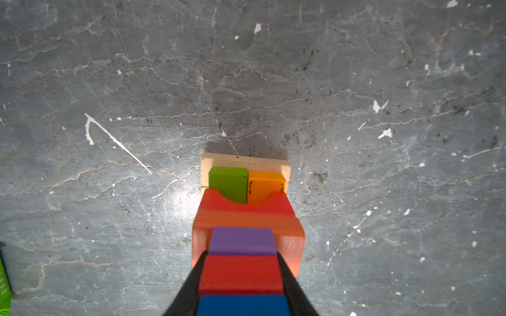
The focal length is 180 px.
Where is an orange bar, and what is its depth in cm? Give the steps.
Position in the image: (265, 186)
Endpoints: (248, 188), (284, 189)
Span in pixels = sqrt((284 - 248)**2 + (189 - 188)**2) = 36 px
Actual span ~ 2.8 cm
Depth = focal length * actual span / span in pixels = 180 * 2.8 / 36 = 14.0 cm
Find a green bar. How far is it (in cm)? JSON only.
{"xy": [228, 182], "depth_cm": 13.2}
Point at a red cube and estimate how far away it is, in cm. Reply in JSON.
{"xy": [241, 273], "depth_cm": 6.9}
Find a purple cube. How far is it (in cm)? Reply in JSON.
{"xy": [242, 240], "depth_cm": 8.2}
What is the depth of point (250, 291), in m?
0.065
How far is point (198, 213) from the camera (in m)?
0.102
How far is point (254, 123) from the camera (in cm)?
15.0
